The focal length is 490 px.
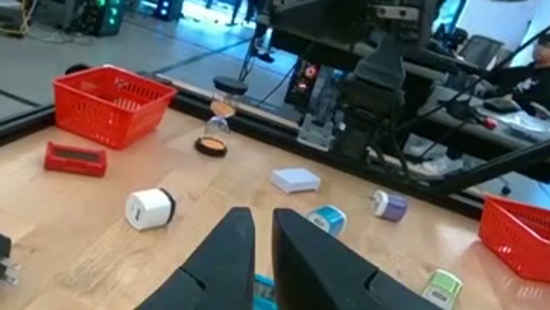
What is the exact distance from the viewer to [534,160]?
72.1cm

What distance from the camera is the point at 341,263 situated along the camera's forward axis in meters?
0.080

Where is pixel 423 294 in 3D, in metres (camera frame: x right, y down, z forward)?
(0.134, 0.127, 0.474)

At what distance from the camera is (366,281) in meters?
0.074

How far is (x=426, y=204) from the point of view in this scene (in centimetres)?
74.6

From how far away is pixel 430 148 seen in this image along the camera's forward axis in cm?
110.9

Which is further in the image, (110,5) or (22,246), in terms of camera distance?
(110,5)

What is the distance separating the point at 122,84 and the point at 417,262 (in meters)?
0.439

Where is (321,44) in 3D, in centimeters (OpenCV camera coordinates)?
(10.3, -25.5, 115.1)

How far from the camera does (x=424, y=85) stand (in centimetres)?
115.1

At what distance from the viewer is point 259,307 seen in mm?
379

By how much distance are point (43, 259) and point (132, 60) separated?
3.836 metres

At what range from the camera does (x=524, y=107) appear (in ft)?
4.564

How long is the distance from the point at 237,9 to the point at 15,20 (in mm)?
1961

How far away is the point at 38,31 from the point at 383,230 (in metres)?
4.289

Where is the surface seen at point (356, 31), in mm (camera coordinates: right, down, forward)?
(72, -113, 455)

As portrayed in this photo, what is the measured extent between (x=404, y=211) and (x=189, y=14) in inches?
171.71

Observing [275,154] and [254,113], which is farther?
[254,113]

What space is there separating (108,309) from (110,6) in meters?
4.319

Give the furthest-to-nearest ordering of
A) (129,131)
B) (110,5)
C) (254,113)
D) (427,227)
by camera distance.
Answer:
(110,5) → (254,113) → (427,227) → (129,131)

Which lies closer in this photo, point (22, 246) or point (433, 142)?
point (22, 246)

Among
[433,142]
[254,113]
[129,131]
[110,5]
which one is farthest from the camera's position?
[110,5]

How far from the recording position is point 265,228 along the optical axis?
51.2 cm
